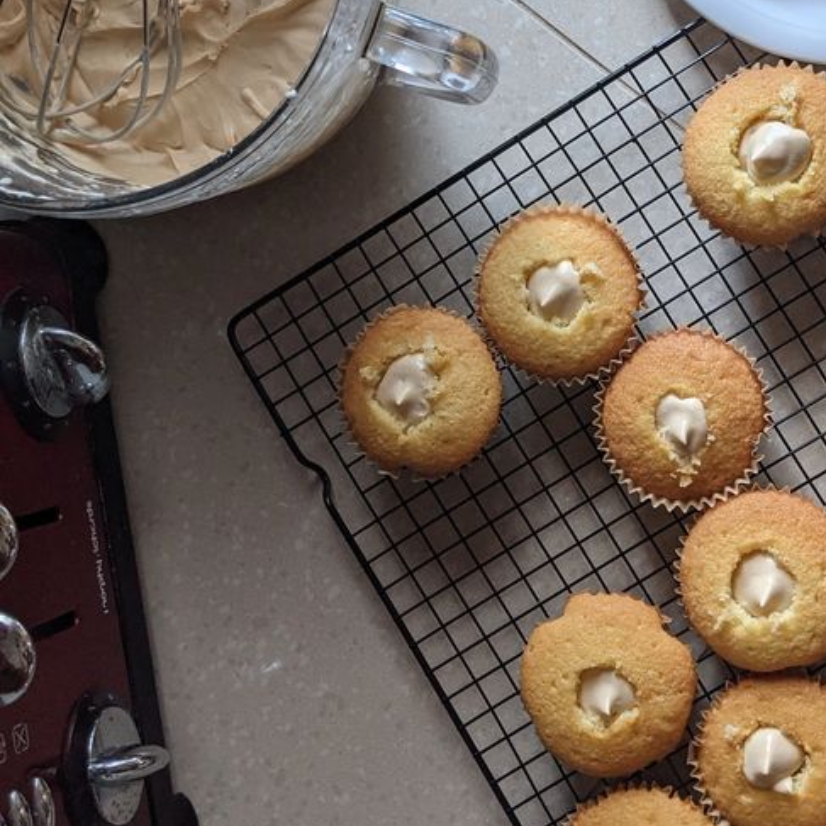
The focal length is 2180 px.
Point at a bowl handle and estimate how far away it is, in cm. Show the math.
Pixel: (431, 56)
Edge pixels: (373, 33), (494, 83)
Apparent span = √((494 − 373)² + (83 − 33)²) = 131 px
Real span ≈ 4.1 cm
Distance = focal length × real span / apparent span = 2180 × 4.1 / 131 = 68.2 cm
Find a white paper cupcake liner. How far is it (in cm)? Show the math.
Pixel: (680, 501)
Edge pixels: (618, 482), (765, 384)
Apparent span = √((765 − 618)² + (482 − 384)²) = 177 px
Real span ≈ 6.1 cm
Distance = focal length × real span / apparent span = 2180 × 6.1 / 177 = 75.1 cm
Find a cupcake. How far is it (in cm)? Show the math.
Pixel: (608, 684)
Edge pixels: (579, 592), (633, 770)
Apparent span = √((633 − 579)² + (770 − 592)²) = 186 px
Real span ≈ 6.3 cm
Distance = focal length × real span / apparent span = 2180 × 6.3 / 186 = 73.8 cm
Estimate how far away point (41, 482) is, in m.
0.73
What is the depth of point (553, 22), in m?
0.79
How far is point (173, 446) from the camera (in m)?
0.80
